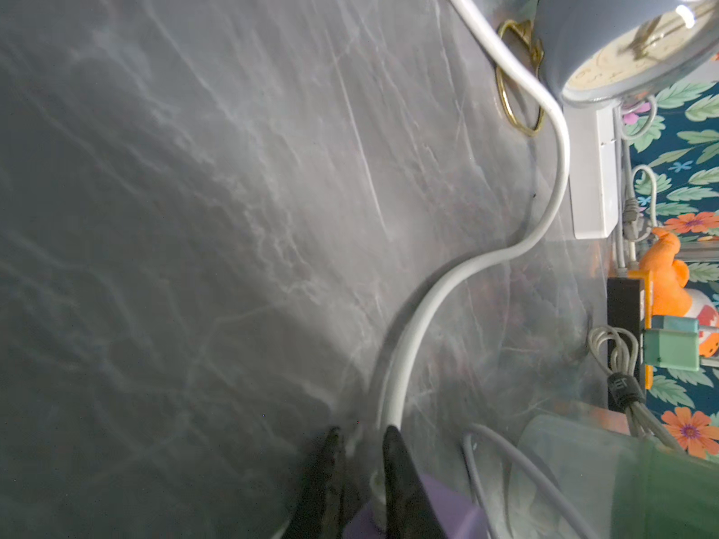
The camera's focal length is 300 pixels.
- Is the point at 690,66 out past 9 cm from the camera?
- yes
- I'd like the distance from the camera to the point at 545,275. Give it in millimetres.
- 217 mm, roughly.
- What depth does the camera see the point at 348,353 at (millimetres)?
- It's roughly 100 mm from the lens.
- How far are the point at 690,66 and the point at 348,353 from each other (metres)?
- That's roughly 0.224 m.
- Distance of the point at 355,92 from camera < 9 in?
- yes
